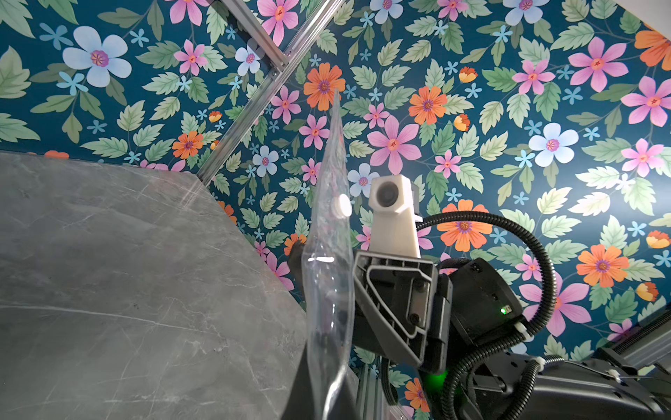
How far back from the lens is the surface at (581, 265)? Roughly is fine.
53 cm

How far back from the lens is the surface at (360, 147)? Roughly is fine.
63 cm

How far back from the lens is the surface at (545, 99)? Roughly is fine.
52 cm

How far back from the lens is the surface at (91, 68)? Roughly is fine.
38 cm

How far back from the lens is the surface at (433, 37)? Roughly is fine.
57 cm

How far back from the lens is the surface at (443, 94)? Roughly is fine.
57 cm

